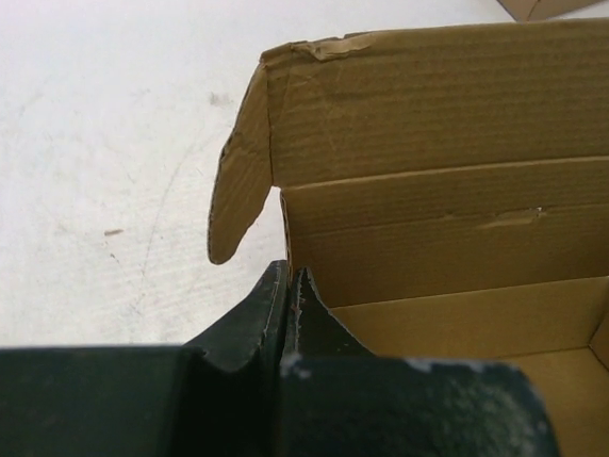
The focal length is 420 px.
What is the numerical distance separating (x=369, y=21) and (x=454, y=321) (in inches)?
10.67

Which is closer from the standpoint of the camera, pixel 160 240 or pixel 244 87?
pixel 160 240

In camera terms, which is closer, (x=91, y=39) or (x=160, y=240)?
(x=160, y=240)

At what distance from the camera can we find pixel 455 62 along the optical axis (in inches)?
4.50

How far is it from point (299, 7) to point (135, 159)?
20.4 cm

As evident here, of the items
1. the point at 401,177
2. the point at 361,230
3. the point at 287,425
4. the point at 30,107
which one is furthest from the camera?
the point at 30,107

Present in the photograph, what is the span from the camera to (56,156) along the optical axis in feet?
1.03

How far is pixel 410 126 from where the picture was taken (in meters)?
0.13

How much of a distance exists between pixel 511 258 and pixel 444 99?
0.368ft

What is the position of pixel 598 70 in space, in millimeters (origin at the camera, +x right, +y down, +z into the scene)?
(87, -46, 121)

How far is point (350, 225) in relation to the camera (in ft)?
0.55

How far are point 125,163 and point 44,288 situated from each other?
10.2cm

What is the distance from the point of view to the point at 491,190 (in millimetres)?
160

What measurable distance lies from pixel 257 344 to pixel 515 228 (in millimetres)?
148

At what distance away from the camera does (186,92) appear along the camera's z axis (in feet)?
1.11

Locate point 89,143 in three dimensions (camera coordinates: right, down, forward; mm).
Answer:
(-164, -65, 318)

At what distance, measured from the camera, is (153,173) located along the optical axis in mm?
305

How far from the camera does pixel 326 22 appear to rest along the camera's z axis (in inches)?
14.51

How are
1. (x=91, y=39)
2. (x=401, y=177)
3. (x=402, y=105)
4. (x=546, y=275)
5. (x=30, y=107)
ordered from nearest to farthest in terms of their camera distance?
(x=402, y=105), (x=401, y=177), (x=546, y=275), (x=30, y=107), (x=91, y=39)

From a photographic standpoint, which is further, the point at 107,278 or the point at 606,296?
the point at 107,278

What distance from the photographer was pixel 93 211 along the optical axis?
29.2cm

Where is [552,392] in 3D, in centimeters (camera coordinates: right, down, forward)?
(14.1, 9.3, 23.5)

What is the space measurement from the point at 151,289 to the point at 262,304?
186mm
